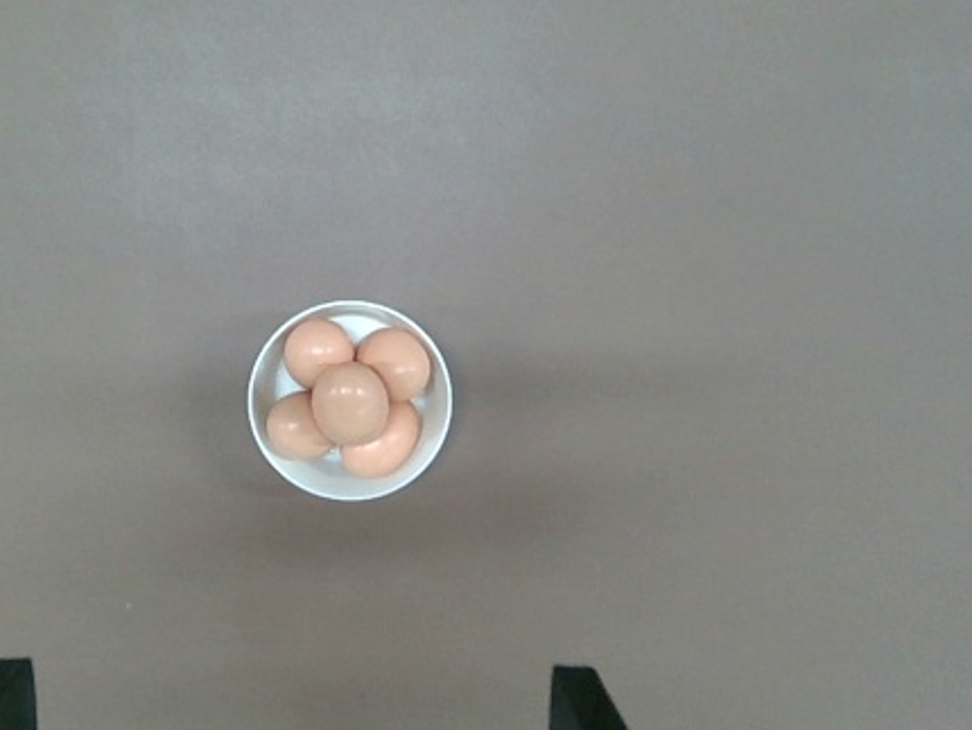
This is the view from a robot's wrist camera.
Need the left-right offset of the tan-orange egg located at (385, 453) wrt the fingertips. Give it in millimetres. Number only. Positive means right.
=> 30
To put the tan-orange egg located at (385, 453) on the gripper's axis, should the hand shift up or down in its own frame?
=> down
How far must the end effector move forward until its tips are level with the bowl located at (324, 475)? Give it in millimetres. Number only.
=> 365
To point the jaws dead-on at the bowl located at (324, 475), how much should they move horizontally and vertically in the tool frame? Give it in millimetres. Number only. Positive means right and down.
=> (-6, 50)
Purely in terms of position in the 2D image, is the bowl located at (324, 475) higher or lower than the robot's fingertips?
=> higher
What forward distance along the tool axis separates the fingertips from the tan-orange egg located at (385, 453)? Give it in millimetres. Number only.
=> 351
